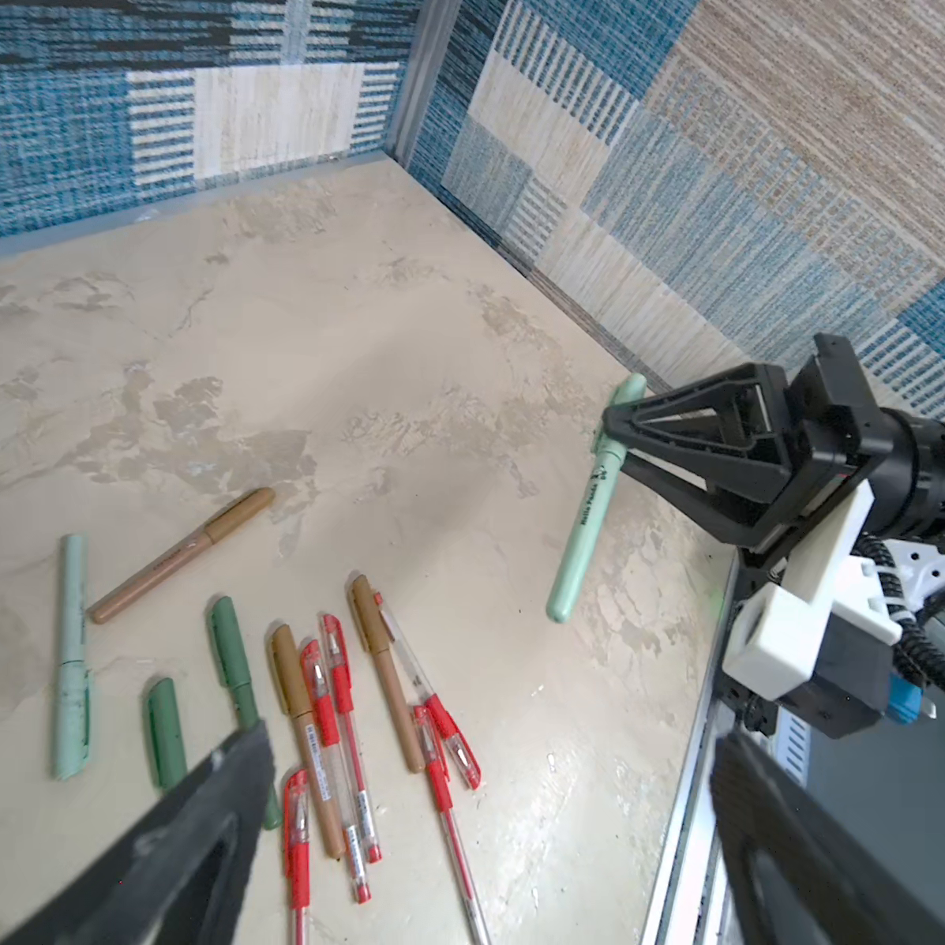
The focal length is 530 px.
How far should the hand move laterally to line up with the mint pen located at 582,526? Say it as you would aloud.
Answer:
Four centimetres right
